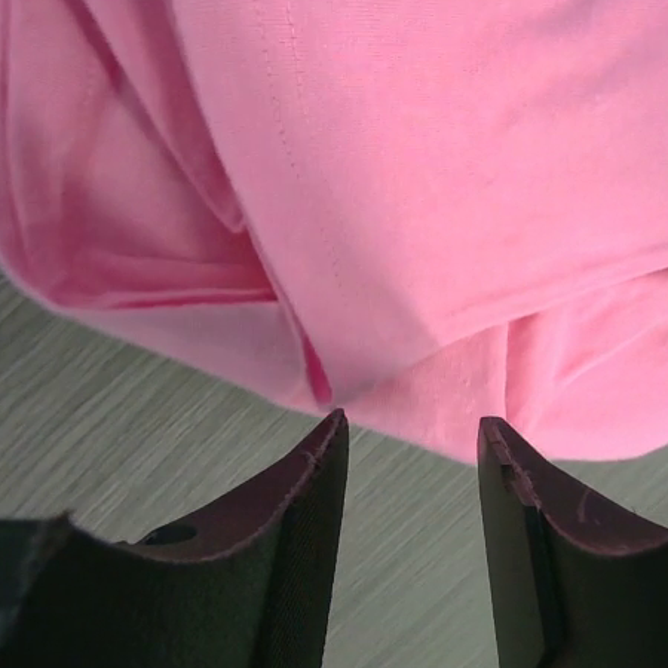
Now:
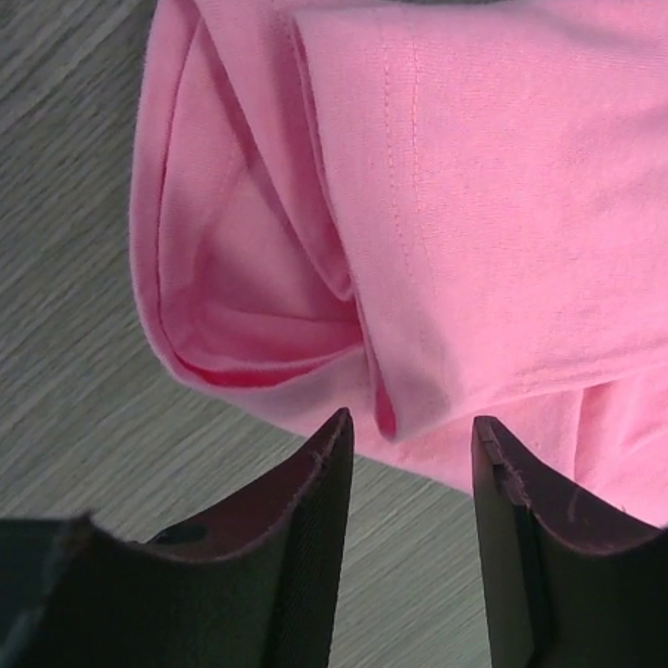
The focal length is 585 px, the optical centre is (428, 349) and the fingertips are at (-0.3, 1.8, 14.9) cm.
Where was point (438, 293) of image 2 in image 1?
[347, 225]
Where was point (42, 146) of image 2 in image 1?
out of view
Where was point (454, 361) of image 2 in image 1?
[379, 305]
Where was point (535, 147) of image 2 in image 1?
[431, 54]
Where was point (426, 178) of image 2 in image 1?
[314, 92]
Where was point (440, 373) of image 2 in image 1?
[366, 320]
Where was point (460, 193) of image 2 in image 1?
[355, 109]
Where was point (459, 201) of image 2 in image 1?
[355, 118]
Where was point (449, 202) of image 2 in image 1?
[343, 120]
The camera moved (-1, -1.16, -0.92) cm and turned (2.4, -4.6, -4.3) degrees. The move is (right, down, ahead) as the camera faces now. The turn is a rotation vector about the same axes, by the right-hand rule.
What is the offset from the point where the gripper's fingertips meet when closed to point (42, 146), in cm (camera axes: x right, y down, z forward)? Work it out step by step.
Same point in image 1: out of view, so can't triangulate
Depth ~ 13.3 cm
Right of the camera ~ -8.9 cm
Down from the camera ~ -4.7 cm
From the fingertips = (right, down, depth) - fingertips = (-8.9, -4.7, 13.3) - (-0.3, 1.8, 14.9) = (-8.6, -6.5, -1.6) cm
Would closing now pinch that exact spot? no
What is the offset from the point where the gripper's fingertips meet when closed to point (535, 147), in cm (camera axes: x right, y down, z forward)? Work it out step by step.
Same point in image 1: (431, 54)
Lens distortion: small
Corrected for the turn = (431, 54) rotated by (-2.4, 4.6, 4.3) degrees = (498, 85)
Disparity in y = 85 - 147 = -62 px
Pixels from centre = 85 - 349 = -264 px
Depth = (focal length * move down - pixels from centre * move ahead) / disparity = (585 * (-1.16) - (-264) * (-0.92)) / (-62) = (-678.6 - 242.88) / (-62) = -921.48 / (-62) = 14.9 cm
Right of the camera = (x - centre x) * depth / focal length = (535 - 428) * 14.9 / 585 = 2.7 cm
Down from the camera = (y - centre y) * depth / focal length = (147 - 349) * 14.9 / 585 = -5.1 cm
From the fingertips = (right, down, depth) - fingertips = (2.7, -5.1, 14.9) - (-0.3, 1.8, 14.9) = (3.0, -6.9, 0.0) cm
Would closing now pinch that exact spot? no
